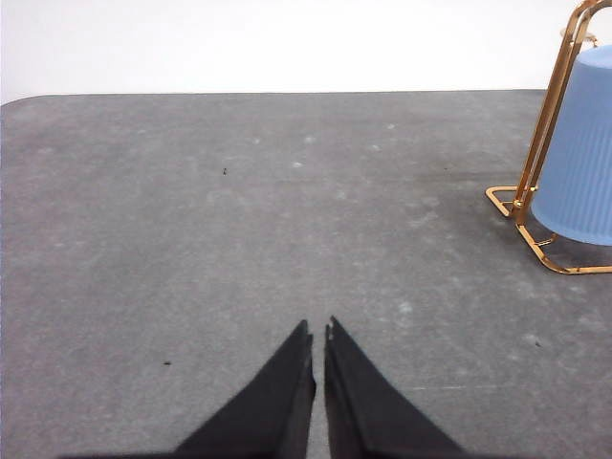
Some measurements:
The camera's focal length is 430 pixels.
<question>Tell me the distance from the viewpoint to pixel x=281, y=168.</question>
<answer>around 467 mm</answer>
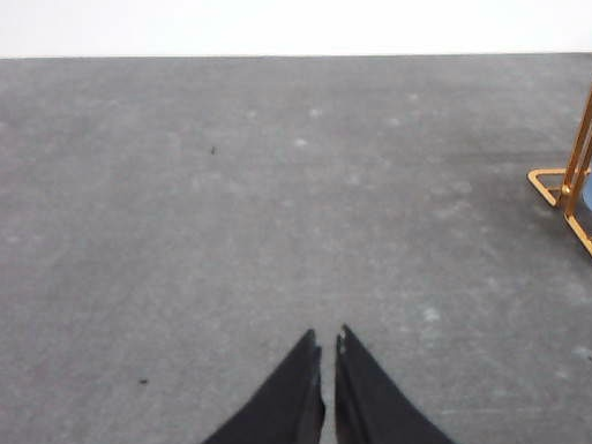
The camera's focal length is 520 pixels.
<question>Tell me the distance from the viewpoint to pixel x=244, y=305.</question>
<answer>around 298 mm</answer>
